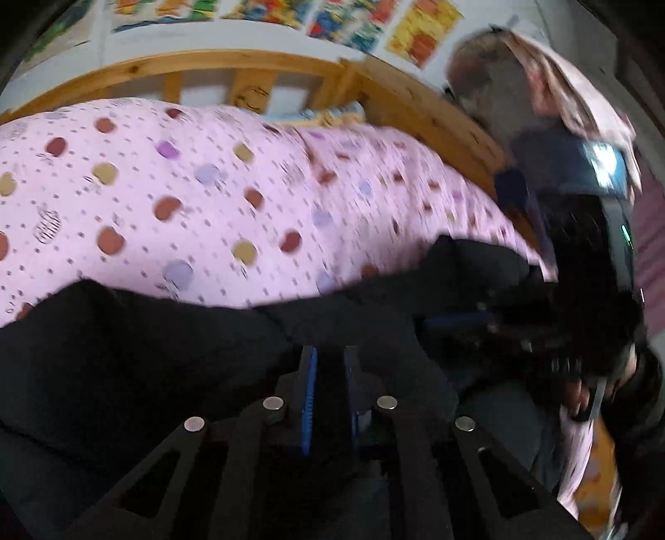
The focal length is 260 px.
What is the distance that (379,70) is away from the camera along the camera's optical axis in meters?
0.539

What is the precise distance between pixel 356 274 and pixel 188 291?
122 millimetres

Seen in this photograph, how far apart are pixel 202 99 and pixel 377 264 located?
0.653 m

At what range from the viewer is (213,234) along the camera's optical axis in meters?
0.153

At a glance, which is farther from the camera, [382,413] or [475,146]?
[475,146]

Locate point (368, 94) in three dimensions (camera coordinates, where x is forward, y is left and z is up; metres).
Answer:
(0.585, -0.118, 0.560)

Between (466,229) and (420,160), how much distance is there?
115 mm

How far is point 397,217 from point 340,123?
0.494 meters

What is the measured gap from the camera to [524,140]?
29.0 cm

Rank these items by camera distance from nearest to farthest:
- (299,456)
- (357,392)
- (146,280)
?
(299,456)
(357,392)
(146,280)

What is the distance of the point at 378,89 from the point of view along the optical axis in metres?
0.550

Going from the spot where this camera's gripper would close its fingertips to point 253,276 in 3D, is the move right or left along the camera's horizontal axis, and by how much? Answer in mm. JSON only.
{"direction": "left", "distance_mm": 48}

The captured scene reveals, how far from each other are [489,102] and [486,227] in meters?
0.314

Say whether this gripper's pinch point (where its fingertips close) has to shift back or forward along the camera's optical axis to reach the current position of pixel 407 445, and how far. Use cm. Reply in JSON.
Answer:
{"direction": "back", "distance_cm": 7.2}

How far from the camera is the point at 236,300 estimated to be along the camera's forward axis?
0.150m

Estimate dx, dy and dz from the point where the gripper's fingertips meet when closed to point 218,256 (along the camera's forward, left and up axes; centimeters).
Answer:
(2.1, 6.9, 5.5)

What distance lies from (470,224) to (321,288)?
0.227 m

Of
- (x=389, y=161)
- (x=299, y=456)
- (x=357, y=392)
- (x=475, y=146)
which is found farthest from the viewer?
(x=475, y=146)

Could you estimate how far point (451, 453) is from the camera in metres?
0.058

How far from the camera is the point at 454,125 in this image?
0.457 metres

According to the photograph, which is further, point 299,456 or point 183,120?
point 183,120

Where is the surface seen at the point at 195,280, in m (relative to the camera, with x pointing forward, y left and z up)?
(0.138, 0.079, 0.004)

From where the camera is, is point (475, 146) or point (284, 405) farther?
point (475, 146)

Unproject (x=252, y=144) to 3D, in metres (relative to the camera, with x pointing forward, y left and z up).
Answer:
(0.186, 0.064, 0.121)

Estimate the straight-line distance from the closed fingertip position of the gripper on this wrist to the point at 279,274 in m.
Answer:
0.068

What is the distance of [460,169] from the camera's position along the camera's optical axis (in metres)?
0.481

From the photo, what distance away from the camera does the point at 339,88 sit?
598 millimetres
